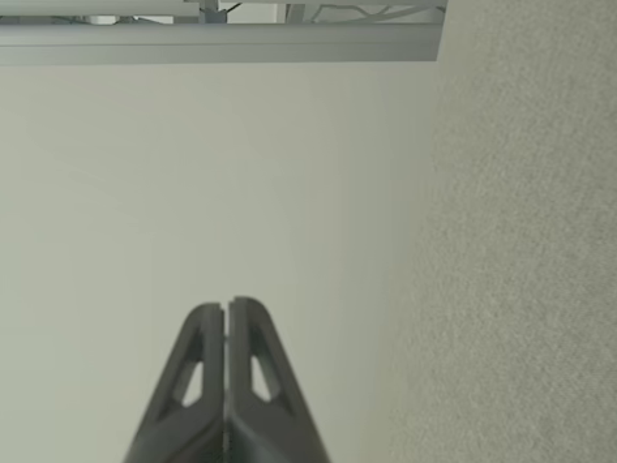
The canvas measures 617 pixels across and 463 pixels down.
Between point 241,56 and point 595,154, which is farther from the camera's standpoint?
point 241,56

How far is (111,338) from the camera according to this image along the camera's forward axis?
803 millimetres

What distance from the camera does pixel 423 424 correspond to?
371mm

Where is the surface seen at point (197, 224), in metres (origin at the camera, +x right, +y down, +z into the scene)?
(-0.132, -0.008, 0.739)

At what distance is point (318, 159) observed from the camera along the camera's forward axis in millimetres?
718

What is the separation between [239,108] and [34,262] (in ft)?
1.020

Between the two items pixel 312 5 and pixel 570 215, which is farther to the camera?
pixel 312 5

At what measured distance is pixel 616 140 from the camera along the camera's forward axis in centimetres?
20.9

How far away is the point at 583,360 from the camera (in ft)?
0.727

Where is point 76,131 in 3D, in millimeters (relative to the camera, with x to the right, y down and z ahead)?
(-251, -109, 668)

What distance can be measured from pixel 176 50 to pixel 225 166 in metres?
0.134

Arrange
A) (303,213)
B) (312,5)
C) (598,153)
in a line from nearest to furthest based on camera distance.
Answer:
(598,153), (312,5), (303,213)

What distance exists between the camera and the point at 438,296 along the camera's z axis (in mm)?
355

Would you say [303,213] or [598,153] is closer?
[598,153]

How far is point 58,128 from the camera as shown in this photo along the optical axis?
0.664m

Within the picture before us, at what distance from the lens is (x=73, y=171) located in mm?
690

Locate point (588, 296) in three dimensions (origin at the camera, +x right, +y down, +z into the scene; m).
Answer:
(0.090, 0.022, 0.221)

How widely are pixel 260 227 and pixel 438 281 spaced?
415 millimetres

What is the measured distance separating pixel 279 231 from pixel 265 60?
199mm

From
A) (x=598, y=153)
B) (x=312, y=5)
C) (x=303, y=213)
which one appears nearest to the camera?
(x=598, y=153)

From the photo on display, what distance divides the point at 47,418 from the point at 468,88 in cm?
77.0

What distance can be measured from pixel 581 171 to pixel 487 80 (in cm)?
8.9

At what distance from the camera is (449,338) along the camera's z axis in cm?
33.7
